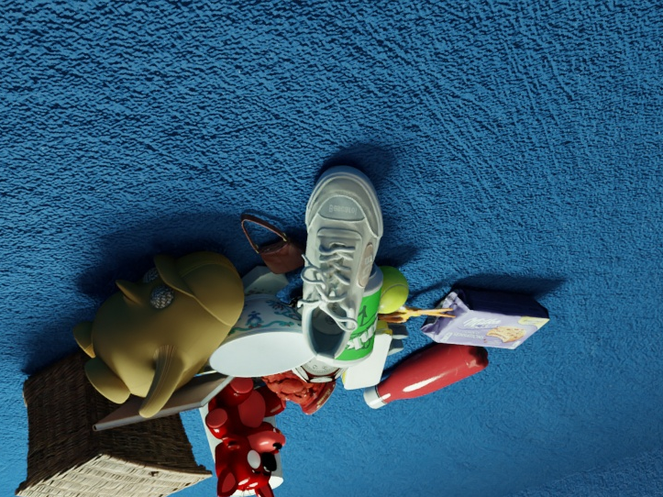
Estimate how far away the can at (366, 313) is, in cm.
110.7
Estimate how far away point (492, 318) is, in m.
1.308
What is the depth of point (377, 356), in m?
1.324
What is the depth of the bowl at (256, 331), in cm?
110.0
